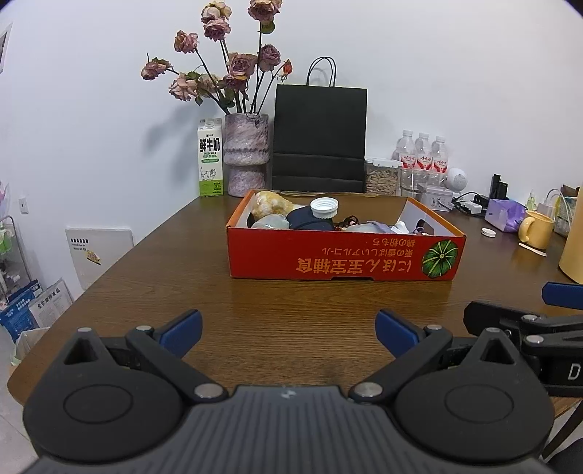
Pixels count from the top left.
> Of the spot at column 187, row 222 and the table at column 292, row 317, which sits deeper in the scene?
The spot at column 187, row 222.
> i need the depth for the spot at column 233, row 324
27.6 cm.
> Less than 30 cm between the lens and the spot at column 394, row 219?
No.
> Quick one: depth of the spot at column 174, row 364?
6.8 cm.
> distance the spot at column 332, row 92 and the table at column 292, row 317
62.7 cm.
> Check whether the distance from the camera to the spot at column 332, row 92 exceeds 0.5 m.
Yes.
